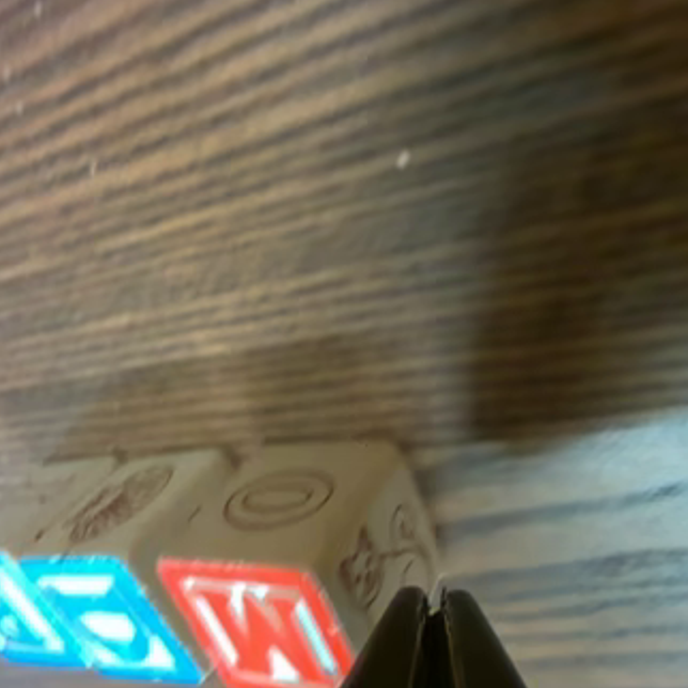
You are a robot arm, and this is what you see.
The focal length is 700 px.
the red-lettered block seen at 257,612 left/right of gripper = left
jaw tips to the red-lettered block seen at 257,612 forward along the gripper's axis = 0.3in
